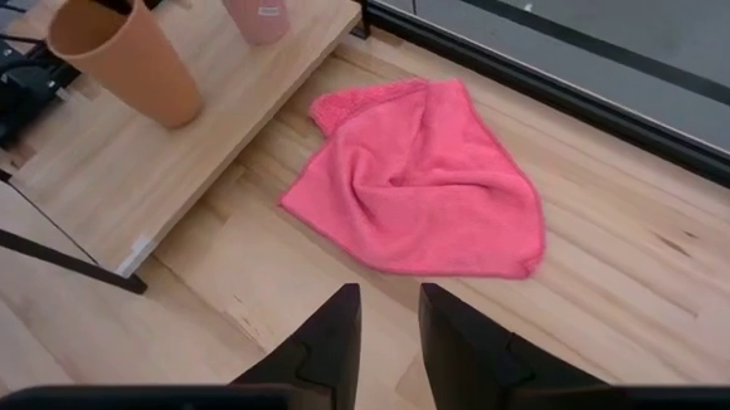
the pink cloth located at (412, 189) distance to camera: 40.4 centimeters
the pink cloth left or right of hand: Right
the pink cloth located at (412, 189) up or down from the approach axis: Down
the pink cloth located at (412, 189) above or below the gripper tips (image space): Above
